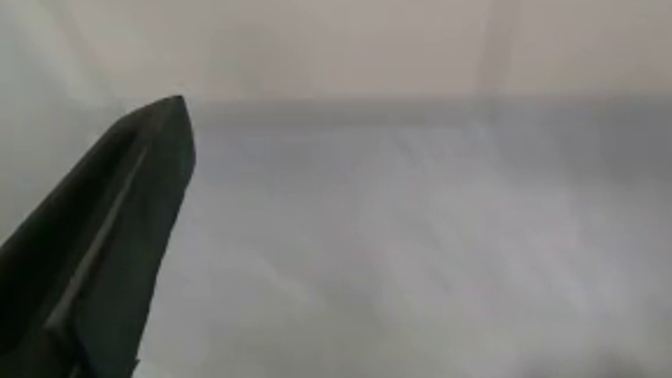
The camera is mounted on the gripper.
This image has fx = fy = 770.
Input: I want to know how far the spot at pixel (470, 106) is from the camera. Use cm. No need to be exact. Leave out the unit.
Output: 85
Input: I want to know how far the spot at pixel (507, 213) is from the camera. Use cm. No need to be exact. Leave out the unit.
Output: 93
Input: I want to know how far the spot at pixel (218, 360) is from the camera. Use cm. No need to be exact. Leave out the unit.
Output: 88
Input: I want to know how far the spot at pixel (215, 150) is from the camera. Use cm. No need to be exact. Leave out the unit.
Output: 98
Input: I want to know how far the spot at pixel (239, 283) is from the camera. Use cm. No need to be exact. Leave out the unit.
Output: 91
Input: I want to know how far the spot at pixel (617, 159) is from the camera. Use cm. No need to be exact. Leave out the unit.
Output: 95
